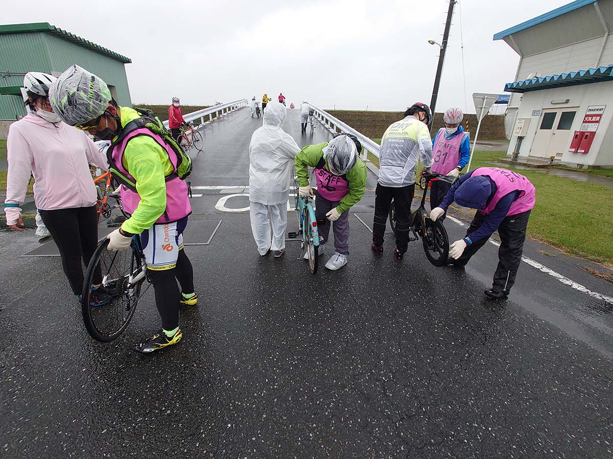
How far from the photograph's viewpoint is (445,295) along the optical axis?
3324mm

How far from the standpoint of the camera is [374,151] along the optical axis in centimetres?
831

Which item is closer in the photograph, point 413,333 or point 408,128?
point 413,333

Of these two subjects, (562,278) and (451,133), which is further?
(451,133)

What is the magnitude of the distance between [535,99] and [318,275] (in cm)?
1526

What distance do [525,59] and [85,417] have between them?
25.8 metres

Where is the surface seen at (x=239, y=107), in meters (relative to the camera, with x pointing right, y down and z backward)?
(-7.14, -12.94, -30.50)

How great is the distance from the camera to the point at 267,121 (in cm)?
351

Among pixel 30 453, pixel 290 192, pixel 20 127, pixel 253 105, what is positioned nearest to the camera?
pixel 30 453

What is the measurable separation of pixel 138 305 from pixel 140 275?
0.57 meters

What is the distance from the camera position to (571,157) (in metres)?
11.5

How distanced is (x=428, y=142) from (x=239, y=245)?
3.00m

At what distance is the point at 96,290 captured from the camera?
106 inches

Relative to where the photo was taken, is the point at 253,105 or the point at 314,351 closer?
the point at 314,351

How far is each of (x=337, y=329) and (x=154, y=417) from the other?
158 cm

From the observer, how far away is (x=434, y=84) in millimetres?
14047

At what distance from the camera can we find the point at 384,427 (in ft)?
6.15

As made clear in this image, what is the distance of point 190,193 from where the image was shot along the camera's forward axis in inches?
124

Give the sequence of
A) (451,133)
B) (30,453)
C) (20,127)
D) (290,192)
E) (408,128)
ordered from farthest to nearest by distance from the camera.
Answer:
(290,192), (451,133), (408,128), (20,127), (30,453)

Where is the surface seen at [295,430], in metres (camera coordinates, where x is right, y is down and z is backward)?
(-0.07, 1.29, -1.84)

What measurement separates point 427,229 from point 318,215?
1.58 m

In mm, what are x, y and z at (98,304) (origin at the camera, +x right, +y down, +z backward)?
(-2043, 741, -2824)

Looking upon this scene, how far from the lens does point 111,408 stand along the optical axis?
195 centimetres
